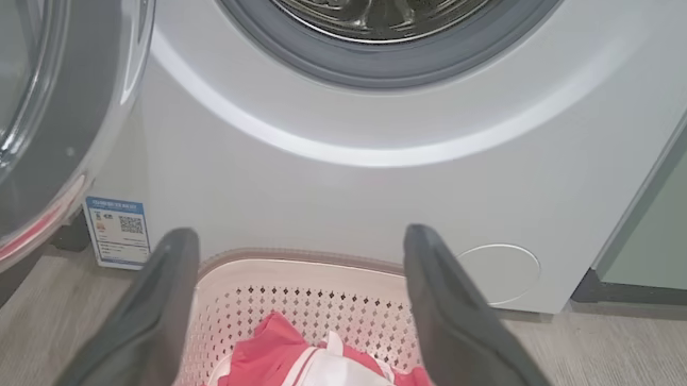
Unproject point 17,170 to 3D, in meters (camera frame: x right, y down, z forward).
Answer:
(-0.205, -0.014, 0.316)

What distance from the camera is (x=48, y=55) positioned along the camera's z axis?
334mm

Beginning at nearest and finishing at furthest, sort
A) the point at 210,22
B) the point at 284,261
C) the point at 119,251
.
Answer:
the point at 210,22
the point at 284,261
the point at 119,251

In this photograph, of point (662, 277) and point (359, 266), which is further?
point (662, 277)

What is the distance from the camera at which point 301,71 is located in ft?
1.683

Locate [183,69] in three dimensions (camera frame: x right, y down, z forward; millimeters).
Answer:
(-155, -120, 504)

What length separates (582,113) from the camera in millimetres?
510

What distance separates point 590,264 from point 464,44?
37.9cm

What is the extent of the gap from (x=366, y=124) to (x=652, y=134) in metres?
0.281

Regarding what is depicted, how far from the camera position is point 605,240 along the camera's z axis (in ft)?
2.024

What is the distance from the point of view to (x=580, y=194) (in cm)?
57.4

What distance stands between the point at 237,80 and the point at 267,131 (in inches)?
2.36

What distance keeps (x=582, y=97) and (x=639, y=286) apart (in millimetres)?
338

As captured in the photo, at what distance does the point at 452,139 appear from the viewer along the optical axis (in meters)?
0.551

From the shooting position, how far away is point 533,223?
601 millimetres

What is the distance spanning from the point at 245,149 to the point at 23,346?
377mm

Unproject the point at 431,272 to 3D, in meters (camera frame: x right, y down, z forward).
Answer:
(0.014, 0.013, 0.082)

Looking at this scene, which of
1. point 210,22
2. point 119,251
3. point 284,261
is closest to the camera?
point 210,22

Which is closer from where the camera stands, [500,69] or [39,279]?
[500,69]

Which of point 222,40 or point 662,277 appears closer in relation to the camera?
point 222,40

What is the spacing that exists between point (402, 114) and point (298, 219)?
0.561ft

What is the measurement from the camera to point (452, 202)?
0.584 meters

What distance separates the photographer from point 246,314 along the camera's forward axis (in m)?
0.594
